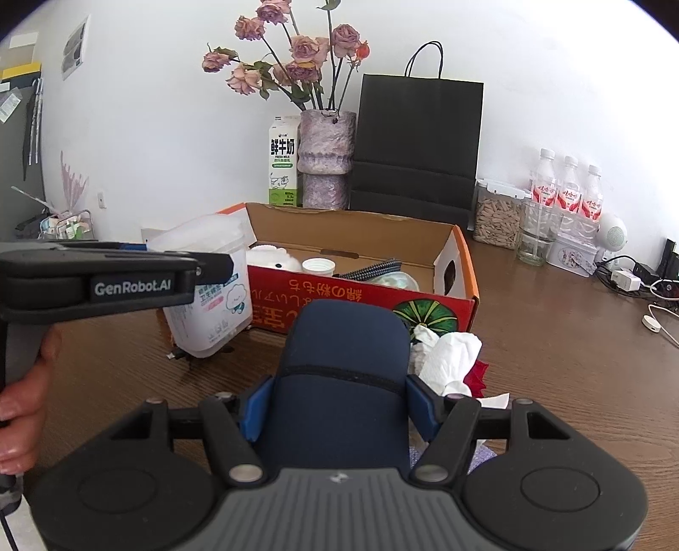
When the spot at pixel (549, 429) and the spot at pixel (505, 163) are compared by distance to the camera, the closer is the spot at pixel (549, 429).
Between the spot at pixel (447, 318) and the spot at pixel (133, 170), the one that comes first in depth is the spot at pixel (447, 318).
The z-distance from the camera to the spot at pixel (499, 499) is 4.4 cm.
The distance from the camera to the spot at pixel (156, 406) comes out to 7.8 cm.
Seen from the camera, the spot at pixel (299, 529) lies at a depth of 4.1 cm.
As the crow flies, the spot at pixel (299, 529) to the spot at pixel (133, 170) is 146.3 cm.
